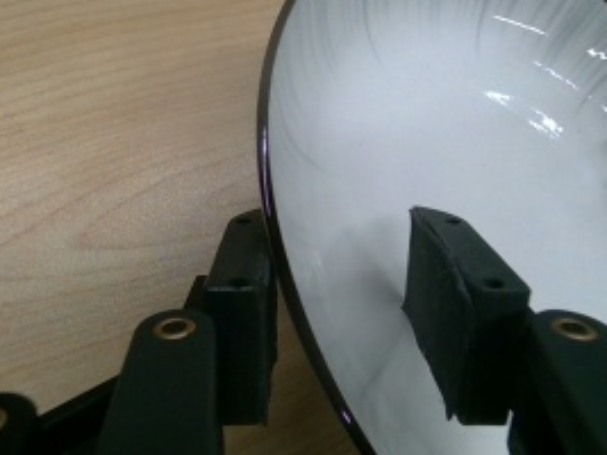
| lens-to-pixel (539, 139) distance | 17.6cm. |
| measured depth of pixel (521, 112) | 17.6cm. |
| dist pixel (342, 73) to pixel (80, 5) | 10.8cm. |
| pixel (237, 69) distance from viewpoint | 18.2cm. |
| pixel (342, 73) camera distance | 13.2cm. |
| camera-nearest of pixel (80, 5) and pixel (53, 278) | Pixel (53, 278). |
